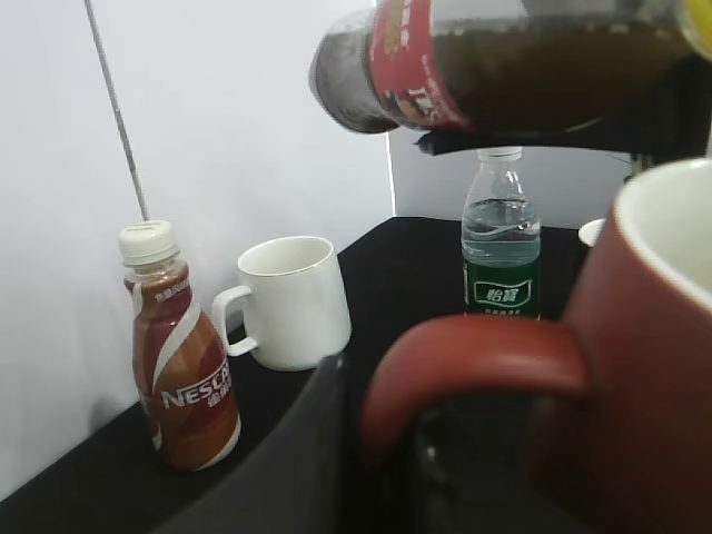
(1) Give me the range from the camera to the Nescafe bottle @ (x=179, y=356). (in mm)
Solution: The camera is 334mm from the Nescafe bottle @ (x=179, y=356).
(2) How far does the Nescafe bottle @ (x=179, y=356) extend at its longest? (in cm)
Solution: close to 16cm
